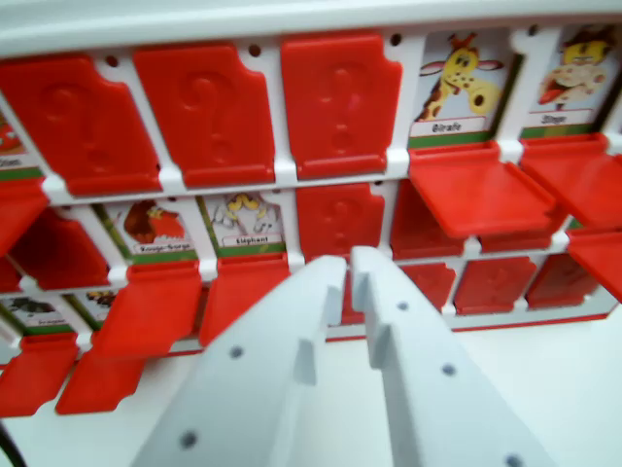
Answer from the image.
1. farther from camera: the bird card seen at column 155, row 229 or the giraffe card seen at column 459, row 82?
The bird card.
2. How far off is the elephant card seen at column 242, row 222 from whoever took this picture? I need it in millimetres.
114 mm.
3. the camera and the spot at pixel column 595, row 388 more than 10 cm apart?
Yes.
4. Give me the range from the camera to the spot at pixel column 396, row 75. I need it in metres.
0.078 m.
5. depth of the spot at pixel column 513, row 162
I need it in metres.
0.094 m.
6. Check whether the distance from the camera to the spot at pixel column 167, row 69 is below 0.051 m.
No.
